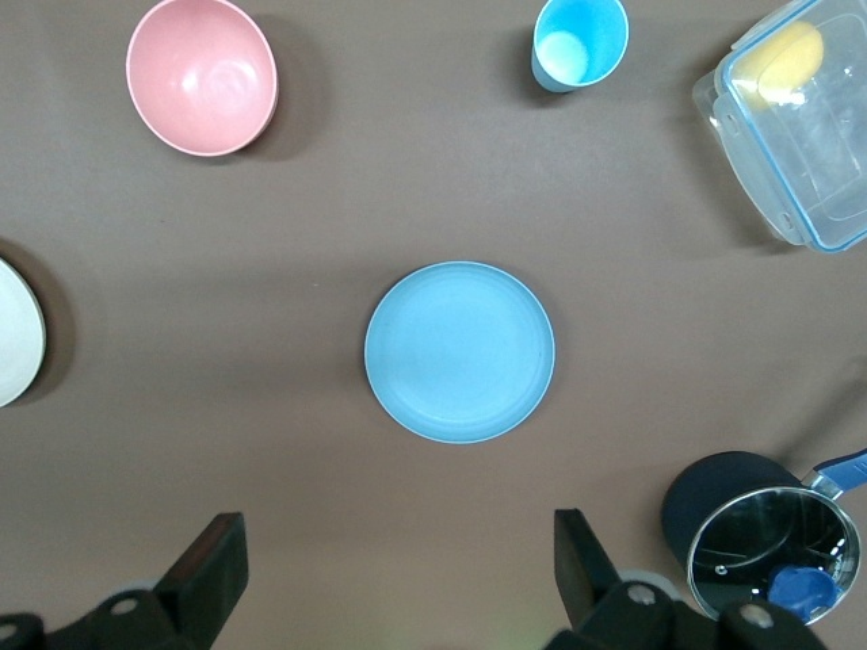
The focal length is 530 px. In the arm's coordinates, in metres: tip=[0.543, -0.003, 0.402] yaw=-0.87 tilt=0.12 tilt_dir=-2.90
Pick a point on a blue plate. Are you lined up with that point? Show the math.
Blue plate: at (461, 354)
Where the gripper would land: (442, 298)
Error right in the picture: about 0.019 m
Error up in the picture: about -0.062 m
Picture right, in the arm's axes = (cos(yaw), sin(yaw)) = (cos(-0.87), sin(-0.87)) = (0.645, -0.764)
Picture up, in the arm's axes = (-sin(yaw), cos(yaw)) = (0.764, 0.645)
Move = error right * picture right + error up * picture up = 0.019 * (0.645, -0.764) + (-0.062) * (0.764, 0.645) = (-0.035, -0.055) m
Goal = tip + move = (0.543, -0.003) + (-0.035, -0.055) = (0.508, -0.058) m
Length of the move = sqrt((-0.035)^2 + (-0.055)^2) = 0.065 m
Lined up (within 0.02 m)? 0.065 >= 0.02, so no
